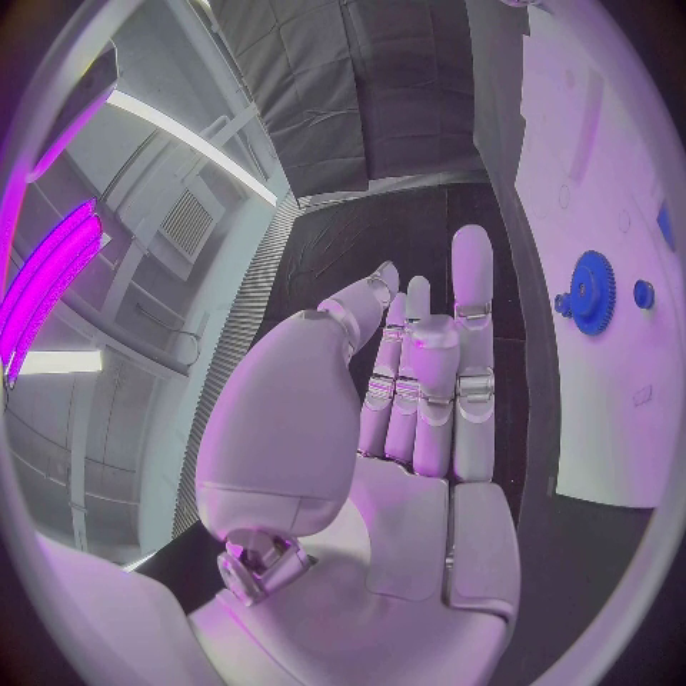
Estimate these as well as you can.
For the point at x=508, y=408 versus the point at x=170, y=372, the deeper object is the point at x=170, y=372.
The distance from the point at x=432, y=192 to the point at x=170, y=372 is 2.037m.
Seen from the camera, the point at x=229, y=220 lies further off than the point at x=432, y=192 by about 0.963m.
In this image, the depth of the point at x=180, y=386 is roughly 1.228m.
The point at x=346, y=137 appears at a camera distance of 0.789m.
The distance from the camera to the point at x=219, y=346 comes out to 1.299m.
